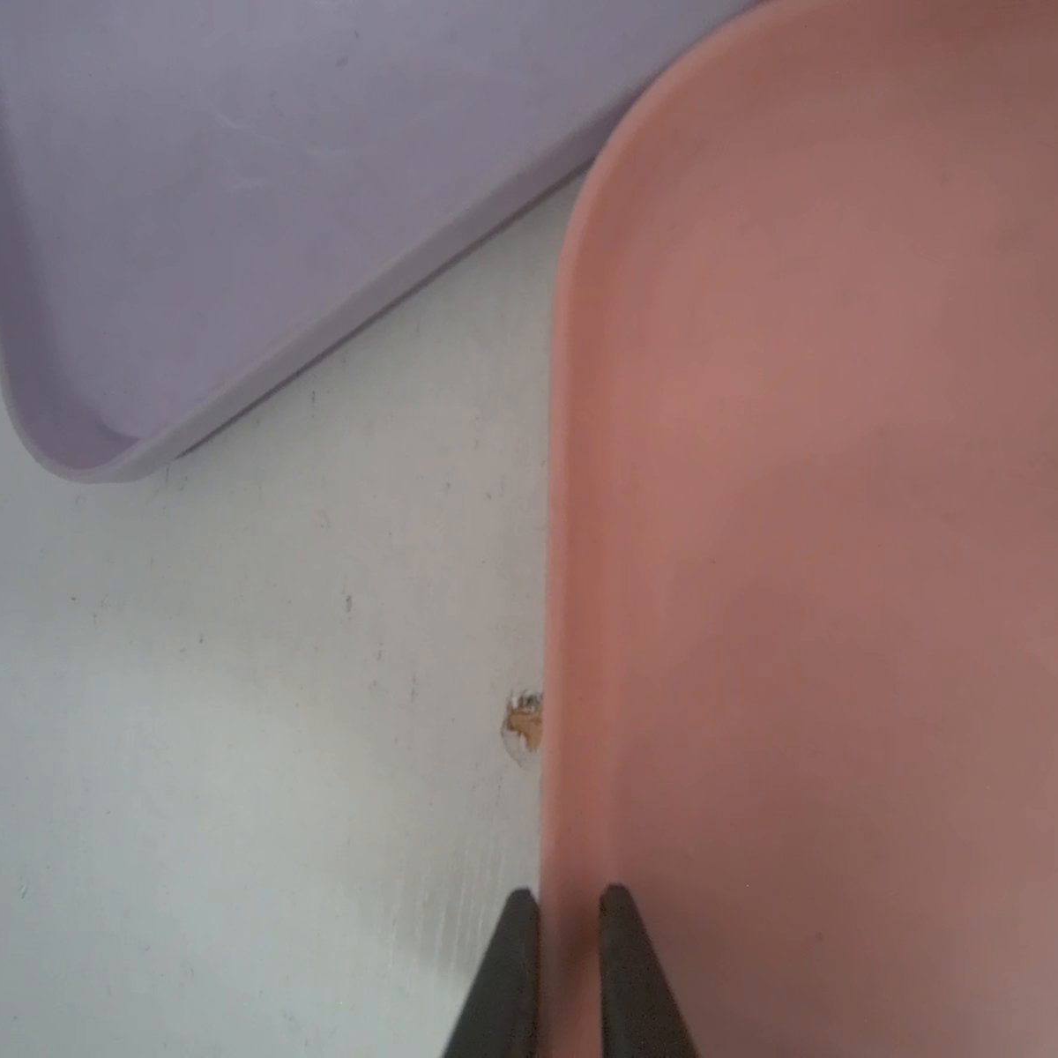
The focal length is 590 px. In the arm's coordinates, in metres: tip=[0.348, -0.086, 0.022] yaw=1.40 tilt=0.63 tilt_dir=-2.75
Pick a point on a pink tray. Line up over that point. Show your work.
Pink tray: pixel (927, 549)
Where the gripper would land: (553, 848)
Error right in the picture ≈ 0.059 m
Error up in the picture ≈ 0.050 m
Picture right, in the arm's axes = (cos(yaw), sin(yaw)) = (cos(1.40), sin(1.40)) = (0.170, 0.985)
Picture up, in the arm's axes = (-sin(yaw), cos(yaw)) = (-0.985, 0.170)
Move = error right × picture right + error up × picture up = 0.059 × (0.170, 0.985) + 0.050 × (-0.985, 0.170) = (-0.039, 0.067) m
Goal = tip + move = (0.348, -0.086) + (-0.039, 0.067) = (0.309, -0.019) m
Distance to move = √((-0.039)² + 0.067²) = 0.078 m
Lined up before the move (within 0.02 m)? 0.078 ≥ 0.02, so no
